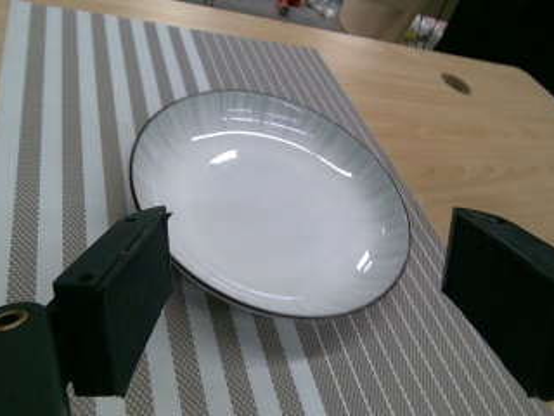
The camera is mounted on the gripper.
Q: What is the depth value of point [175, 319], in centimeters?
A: 18.9 centimetres
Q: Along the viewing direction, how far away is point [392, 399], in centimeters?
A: 20.2 centimetres
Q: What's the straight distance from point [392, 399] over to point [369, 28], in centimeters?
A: 230.7 centimetres
